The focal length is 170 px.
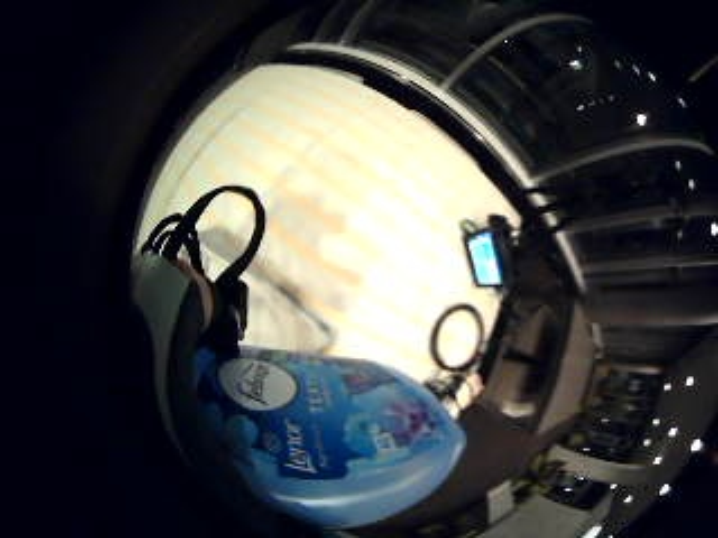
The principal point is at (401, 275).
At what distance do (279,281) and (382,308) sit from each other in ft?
0.60

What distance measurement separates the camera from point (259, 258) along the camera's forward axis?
0.744ft

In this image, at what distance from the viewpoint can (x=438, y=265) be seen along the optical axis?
1.141ft

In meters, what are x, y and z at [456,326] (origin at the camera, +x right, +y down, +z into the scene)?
(0.121, 0.113, 0.355)

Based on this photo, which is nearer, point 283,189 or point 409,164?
point 283,189

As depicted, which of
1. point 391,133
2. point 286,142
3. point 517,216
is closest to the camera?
point 286,142

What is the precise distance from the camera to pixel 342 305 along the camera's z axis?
0.904 ft

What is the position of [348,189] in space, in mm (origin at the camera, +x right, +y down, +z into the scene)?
(-99, -161, 289)

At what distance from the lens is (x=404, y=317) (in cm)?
31.5

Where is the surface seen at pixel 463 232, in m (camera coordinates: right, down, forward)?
(0.145, -0.101, 0.379)

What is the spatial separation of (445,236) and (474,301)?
0.17 meters

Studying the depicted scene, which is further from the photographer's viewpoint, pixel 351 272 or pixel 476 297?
pixel 476 297

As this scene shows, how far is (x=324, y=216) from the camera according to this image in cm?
27.2

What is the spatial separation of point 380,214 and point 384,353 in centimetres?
26.0

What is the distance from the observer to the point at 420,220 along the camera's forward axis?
340 mm

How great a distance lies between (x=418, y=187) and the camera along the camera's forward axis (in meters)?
0.34

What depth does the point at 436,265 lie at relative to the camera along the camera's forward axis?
0.35 m

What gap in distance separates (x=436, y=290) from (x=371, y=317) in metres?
0.14

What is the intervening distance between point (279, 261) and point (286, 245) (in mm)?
28

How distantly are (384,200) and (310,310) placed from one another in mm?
242

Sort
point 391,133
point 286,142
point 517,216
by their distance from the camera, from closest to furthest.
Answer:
point 286,142, point 391,133, point 517,216

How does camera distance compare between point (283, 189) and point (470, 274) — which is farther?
point (470, 274)

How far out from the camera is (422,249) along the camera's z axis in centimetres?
33.7
